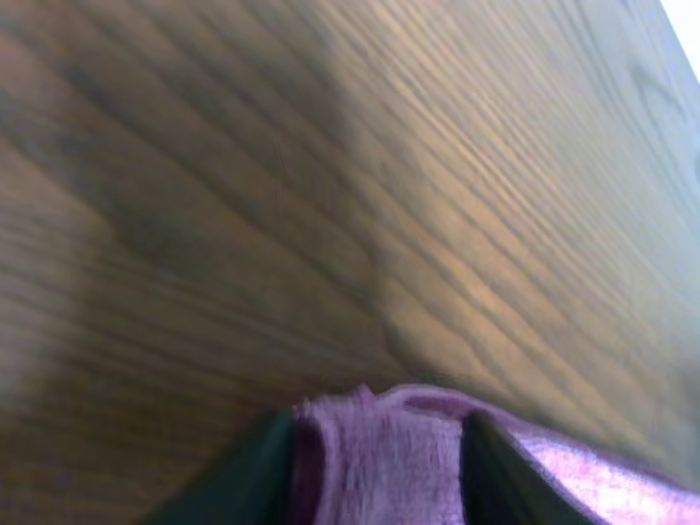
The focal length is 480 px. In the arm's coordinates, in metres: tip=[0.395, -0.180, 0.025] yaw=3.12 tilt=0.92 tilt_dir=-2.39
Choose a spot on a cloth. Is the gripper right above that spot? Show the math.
Cloth: at (378, 442)
Where the gripper would land: (272, 408)
Offset right in the image ≈ 0.025 m
Offset up in the image ≈ -0.009 m
Image right, in the arm's axes = (cos(yaw), sin(yaw)) = (cos(3.12), sin(3.12)) = (-1.000, 0.022)
Image up, in the arm's axes = (-sin(yaw), cos(yaw)) = (-0.022, -1.000)
Move = offset right × image right + offset up × image up = 0.025 × (-1.000, 0.022) + (-0.009) × (-0.022, -1.000) = (-0.025, 0.010) m
New position = tip + move = (0.395, -0.180) + (-0.025, 0.010) = (0.370, -0.170) m
Distance to move = √((-0.025)² + 0.010²) = 0.027 m
Lined up (within 0.02 m)? 0.027 ≥ 0.02, so no
